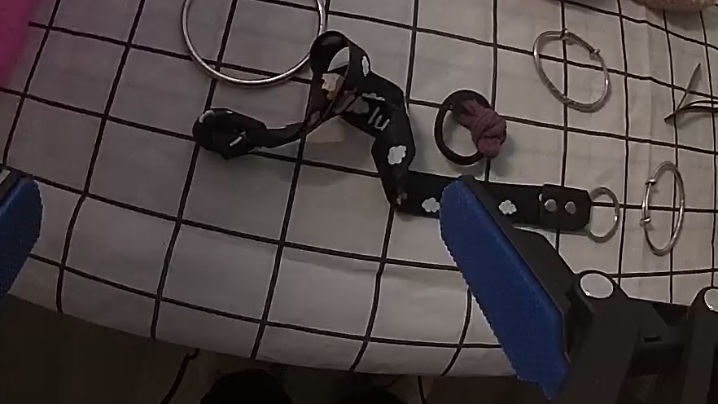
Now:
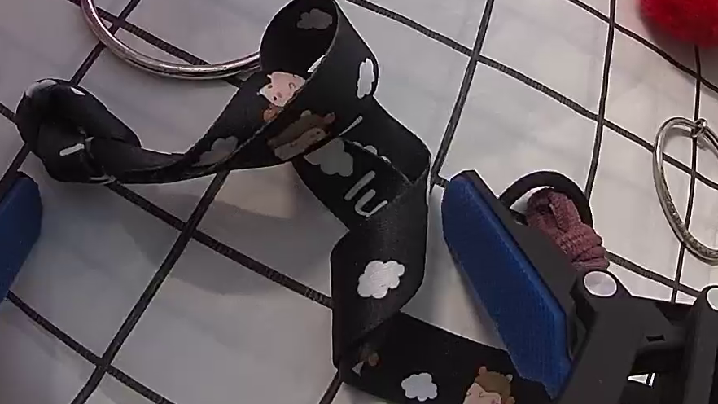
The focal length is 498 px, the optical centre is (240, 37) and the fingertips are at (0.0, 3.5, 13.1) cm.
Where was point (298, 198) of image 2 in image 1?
[344, 129]
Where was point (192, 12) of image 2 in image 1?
[255, 46]
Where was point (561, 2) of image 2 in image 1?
out of view
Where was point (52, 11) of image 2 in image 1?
[175, 68]
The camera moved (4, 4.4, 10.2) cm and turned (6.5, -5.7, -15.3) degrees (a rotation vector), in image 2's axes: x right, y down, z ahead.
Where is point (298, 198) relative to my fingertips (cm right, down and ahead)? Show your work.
Same point in image 1: (344, 129)
Lens distortion: small
Without the rotation = (344, 129) rotated by (-6.5, 5.7, 15.3) degrees = (363, 224)
Parallax in x = 363 - 298 = 65 px
Pixels from centre = 363 - 240 = 123 px
Depth = (focal length * move right - pixels from centre * move ahead) / parallax = (498 * 4 - 123 * 10.2) / 65 = (1992 - 1254.6) / 65 = 737.4 / 65 = 11.3 cm
Right of the camera = (x - centre x) * depth / focal length = (298 - 240) * 11.3 / 498 = 1.3 cm
Down from the camera = (y - centre y) * depth / focal length = (198 - 37) * 11.3 / 498 = 3.7 cm
From the fingertips = (right, down, depth) - fingertips = (1.3, 3.7, 11.3) - (0.0, 3.5, 13.1) = (1.3, 0.2, -1.8) cm
Between the fingers? yes
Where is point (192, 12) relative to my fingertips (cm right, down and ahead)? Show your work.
Same point in image 1: (255, 46)
Lens distortion: small
Without the rotation = (255, 46) rotated by (-6.5, 5.7, 15.3) degrees = (294, 113)
Parallax in x = 294 - 192 = 102 px
Pixels from centre = 294 - 240 = 54 px
Depth = (focal length * move right - pixels from centre * move ahead) / parallax = (498 * 4 - 54 * 10.2) / 102 = (1992 - 550.8) / 102 = 1441.2 / 102 = 14.1 cm
Right of the camera = (x - centre x) * depth / focal length = (192 - 240) * 14.1 / 498 = -1.4 cm
Down from the camera = (y - centre y) * depth / focal length = (12 - 37) * 14.1 / 498 = -0.7 cm
From the fingertips = (right, down, depth) - fingertips = (-1.4, -0.7, 14.1) - (0.0, 3.5, 13.1) = (-1.4, -4.2, 1.0) cm
Between the fingers? no
